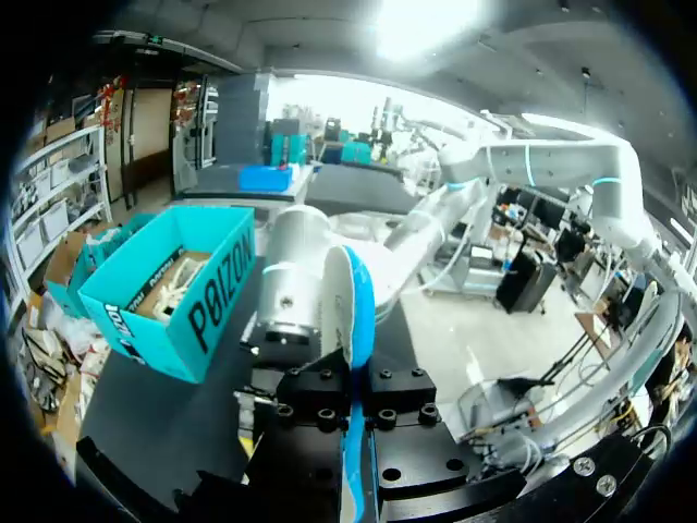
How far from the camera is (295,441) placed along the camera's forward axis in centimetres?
5.7

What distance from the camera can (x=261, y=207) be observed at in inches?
48.21

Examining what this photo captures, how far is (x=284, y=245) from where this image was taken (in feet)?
1.06

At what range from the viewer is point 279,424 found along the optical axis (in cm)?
6.3

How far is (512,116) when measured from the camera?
9.588 ft

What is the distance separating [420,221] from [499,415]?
934 millimetres

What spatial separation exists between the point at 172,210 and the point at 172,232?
70 mm

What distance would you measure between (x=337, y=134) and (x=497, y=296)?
4039mm

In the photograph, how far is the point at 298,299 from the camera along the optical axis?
29.6cm

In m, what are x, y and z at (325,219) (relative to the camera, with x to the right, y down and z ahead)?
(-0.049, -0.079, 0.370)

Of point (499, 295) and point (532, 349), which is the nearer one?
point (532, 349)

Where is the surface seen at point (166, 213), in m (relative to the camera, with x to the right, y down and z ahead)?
(-0.547, -0.159, 0.487)

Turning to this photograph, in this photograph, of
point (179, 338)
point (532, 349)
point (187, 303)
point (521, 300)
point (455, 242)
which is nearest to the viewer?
point (179, 338)

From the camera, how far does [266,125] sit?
4.648 ft

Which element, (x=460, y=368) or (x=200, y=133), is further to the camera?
(x=200, y=133)

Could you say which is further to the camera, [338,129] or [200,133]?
[338,129]

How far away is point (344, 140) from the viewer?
4131 millimetres

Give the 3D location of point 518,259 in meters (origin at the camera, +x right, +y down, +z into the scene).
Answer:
(1.449, -0.071, 1.662)

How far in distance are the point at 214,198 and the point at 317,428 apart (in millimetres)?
1459

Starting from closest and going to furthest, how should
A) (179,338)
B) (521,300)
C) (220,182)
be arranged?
(179,338), (220,182), (521,300)

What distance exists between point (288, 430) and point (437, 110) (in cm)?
138.2

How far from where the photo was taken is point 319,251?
0.34 m

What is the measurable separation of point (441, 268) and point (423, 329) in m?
0.79
